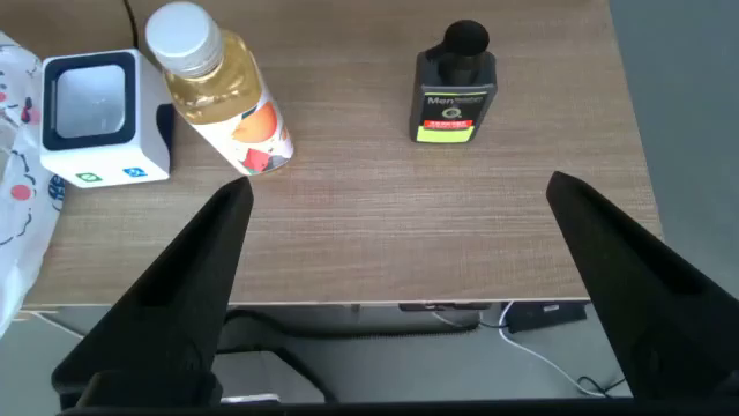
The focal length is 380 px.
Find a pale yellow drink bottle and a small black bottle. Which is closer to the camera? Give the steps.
Pale yellow drink bottle: pixel (225, 98), depth: about 24.6 cm
Small black bottle: pixel (454, 94), depth: about 29.3 cm
Comparison: 24.6 < 29.3
Answer: pale yellow drink bottle
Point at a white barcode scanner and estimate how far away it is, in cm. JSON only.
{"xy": [99, 116], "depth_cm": 34.1}
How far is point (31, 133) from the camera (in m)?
0.346
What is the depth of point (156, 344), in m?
0.067
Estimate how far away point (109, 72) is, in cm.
34.8
